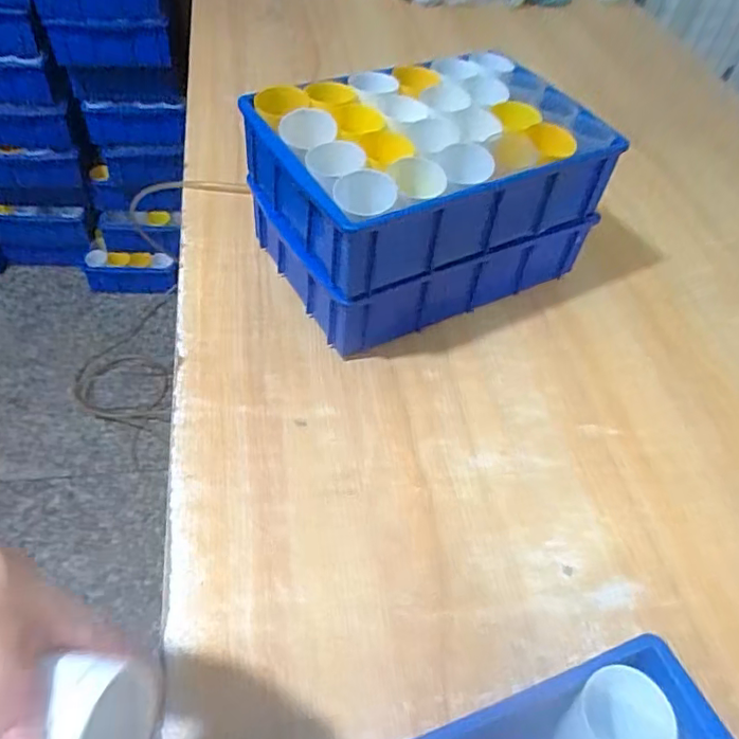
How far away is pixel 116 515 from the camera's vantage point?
1.362m

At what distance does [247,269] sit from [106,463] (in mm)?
840

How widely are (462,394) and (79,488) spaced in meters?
1.063

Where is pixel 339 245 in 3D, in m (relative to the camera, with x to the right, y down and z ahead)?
(-0.031, -0.127, 0.613)

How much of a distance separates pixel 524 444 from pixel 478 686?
0.264 metres

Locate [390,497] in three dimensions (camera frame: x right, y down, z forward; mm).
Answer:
(22, 134, 629)

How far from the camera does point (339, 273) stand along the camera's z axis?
2.113 feet

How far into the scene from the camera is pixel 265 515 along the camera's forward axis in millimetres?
601

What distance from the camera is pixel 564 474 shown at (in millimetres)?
661

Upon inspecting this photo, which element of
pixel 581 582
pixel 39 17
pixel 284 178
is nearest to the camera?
pixel 581 582

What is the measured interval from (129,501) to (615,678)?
1196 millimetres

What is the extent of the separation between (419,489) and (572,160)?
0.398 metres

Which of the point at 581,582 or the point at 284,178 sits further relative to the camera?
the point at 284,178

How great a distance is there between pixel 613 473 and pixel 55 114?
1460mm

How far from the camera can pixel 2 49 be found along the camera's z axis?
1.269m

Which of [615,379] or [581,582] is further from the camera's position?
[615,379]

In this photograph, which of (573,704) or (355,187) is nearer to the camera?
(573,704)

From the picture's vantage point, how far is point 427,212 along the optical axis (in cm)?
59.6

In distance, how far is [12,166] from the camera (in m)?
1.511

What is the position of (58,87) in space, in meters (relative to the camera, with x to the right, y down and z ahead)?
(-0.709, -0.644, 1.370)

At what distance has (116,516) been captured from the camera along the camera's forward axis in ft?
4.469

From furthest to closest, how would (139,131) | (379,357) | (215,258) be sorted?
(139,131) > (215,258) > (379,357)

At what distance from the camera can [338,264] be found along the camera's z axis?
2.081ft
